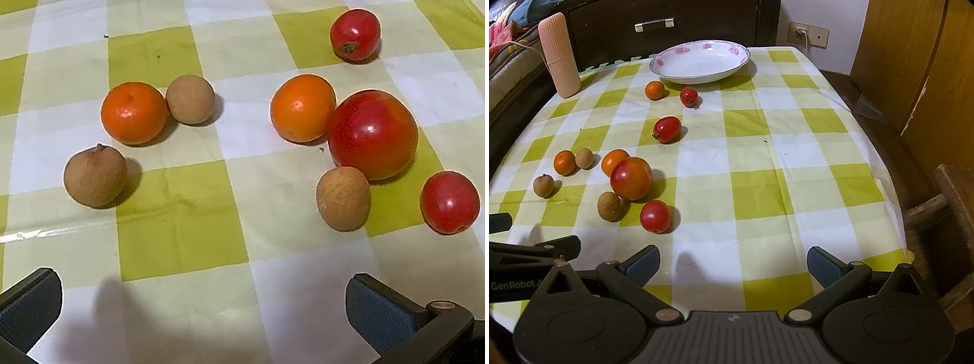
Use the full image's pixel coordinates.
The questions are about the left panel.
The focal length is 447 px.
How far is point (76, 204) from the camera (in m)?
0.21
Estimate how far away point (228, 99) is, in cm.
24.5
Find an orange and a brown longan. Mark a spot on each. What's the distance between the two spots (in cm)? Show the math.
Orange: at (302, 108), depth ~ 20.9 cm
Brown longan: at (342, 197), depth ~ 18.4 cm
Offset across the image ~ 4.4 cm
Depth offset = 20.9 - 18.4 = 2.5 cm
Straight-line distance = sqrt(offset across the image**2 + depth offset**2) = sqrt(4.4**2 + 2.5**2) = 5.1 cm
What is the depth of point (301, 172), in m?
0.21
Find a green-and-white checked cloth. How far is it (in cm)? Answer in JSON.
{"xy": [148, 243], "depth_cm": 19.7}
